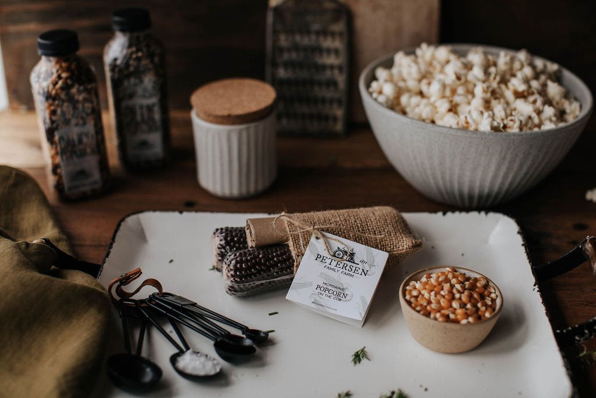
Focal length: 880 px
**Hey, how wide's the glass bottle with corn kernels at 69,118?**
Approx. 6.3cm

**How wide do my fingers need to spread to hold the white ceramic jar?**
Approx. 8.6cm

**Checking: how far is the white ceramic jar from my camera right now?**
Approx. 91.4cm

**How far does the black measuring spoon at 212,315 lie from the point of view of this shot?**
Approx. 79.0cm

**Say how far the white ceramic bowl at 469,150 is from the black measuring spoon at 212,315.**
Approx. 29.4cm

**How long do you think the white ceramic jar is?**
Approx. 12.6cm

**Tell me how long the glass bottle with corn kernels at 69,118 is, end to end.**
Approx. 17.3cm

